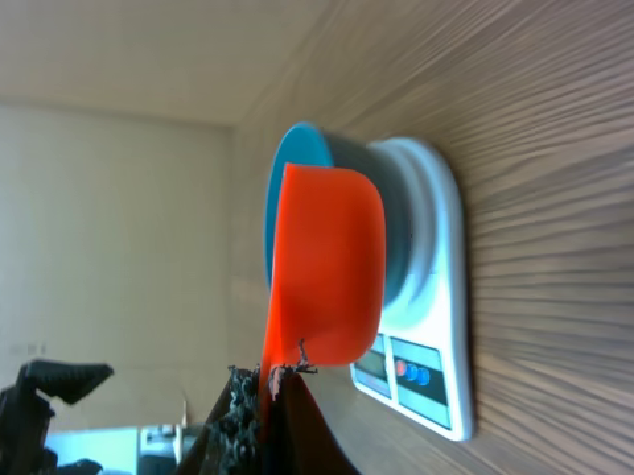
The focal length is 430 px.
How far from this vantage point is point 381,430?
0.40 m

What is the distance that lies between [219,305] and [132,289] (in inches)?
8.78

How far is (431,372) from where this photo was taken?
1.009 ft

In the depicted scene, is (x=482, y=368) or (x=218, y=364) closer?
(x=482, y=368)

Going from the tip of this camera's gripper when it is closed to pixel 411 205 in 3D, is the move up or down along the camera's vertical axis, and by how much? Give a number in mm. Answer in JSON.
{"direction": "up", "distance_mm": 56}

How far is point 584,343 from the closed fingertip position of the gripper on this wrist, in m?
0.20

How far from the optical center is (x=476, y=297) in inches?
11.75

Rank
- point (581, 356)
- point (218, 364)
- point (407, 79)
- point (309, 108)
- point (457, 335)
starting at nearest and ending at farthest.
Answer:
1. point (581, 356)
2. point (457, 335)
3. point (407, 79)
4. point (309, 108)
5. point (218, 364)

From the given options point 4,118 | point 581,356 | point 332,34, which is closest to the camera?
point 581,356

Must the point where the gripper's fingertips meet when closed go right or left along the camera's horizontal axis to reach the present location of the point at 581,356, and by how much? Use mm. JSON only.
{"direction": "right", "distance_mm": 144}

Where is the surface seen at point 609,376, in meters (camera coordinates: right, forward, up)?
(0.139, 0.218, -0.067)

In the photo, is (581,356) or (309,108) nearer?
(581,356)

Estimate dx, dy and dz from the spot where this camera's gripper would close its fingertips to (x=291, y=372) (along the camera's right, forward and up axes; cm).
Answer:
(0.4, -0.6, 0.7)

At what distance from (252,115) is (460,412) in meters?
0.74

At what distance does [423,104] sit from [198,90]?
59.7cm

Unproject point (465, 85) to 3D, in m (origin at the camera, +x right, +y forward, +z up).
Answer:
(0.104, 0.313, 0.108)

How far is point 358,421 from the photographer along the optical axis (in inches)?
17.41

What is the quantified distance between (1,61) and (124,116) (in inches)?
11.49

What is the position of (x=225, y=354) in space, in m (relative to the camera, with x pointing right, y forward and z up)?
(-0.238, 1.088, -0.301)

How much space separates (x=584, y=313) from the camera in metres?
0.23

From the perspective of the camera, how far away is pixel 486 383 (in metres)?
0.29

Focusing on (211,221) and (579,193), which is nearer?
(579,193)

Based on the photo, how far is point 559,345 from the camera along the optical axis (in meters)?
0.24

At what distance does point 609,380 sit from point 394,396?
6.66 inches

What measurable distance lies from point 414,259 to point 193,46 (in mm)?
536

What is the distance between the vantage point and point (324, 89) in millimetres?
545

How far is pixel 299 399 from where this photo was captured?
0.253 ft
